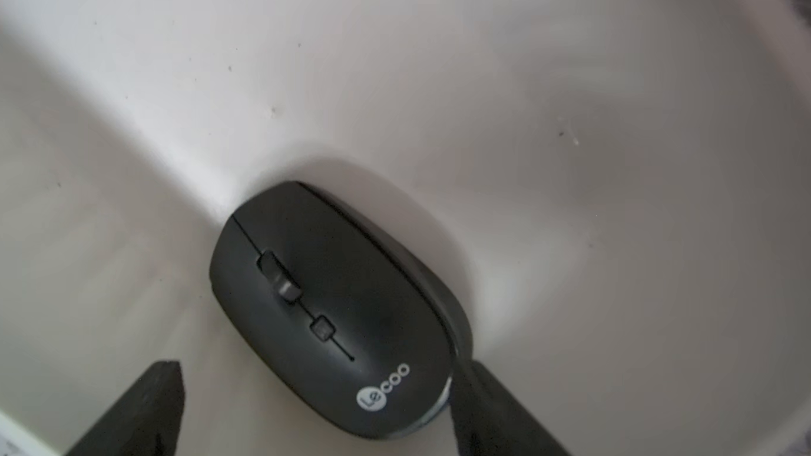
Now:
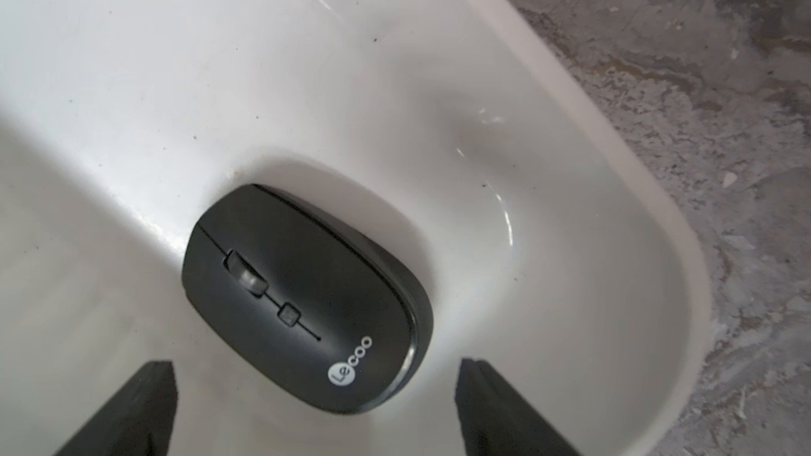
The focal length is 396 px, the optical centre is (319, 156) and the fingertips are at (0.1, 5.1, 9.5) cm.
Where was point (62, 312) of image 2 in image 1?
[83, 255]
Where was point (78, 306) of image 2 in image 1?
[101, 251]
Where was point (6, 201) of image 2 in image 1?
[26, 133]
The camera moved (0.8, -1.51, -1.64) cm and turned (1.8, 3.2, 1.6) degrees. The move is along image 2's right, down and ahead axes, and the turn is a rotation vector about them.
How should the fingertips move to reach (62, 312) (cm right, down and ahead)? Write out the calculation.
Same point in image 1: (83, 255)
Lens distortion: small, but non-square pixels can throw off triangulation
Depth by eye ~ 13.6 cm
Right of the camera ~ -8.8 cm
Down from the camera ~ 5.0 cm
Offset = (right, down, depth) - fingertips = (-8.8, 5.0, 13.6) - (0.1, 5.1, 9.5) = (-8.9, -0.1, 4.1) cm
Between the fingers? no
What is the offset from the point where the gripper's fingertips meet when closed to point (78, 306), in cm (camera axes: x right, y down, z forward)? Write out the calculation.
Same point in image 1: (101, 251)
Lens distortion: small, but non-square pixels can throw off triangulation
Depth by eye ~ 14.0 cm
Right of the camera ~ -8.5 cm
Down from the camera ~ 5.0 cm
Offset = (right, down, depth) - fingertips = (-8.5, 5.0, 14.0) - (0.1, 5.1, 9.5) = (-8.6, -0.1, 4.5) cm
Between the fingers? no
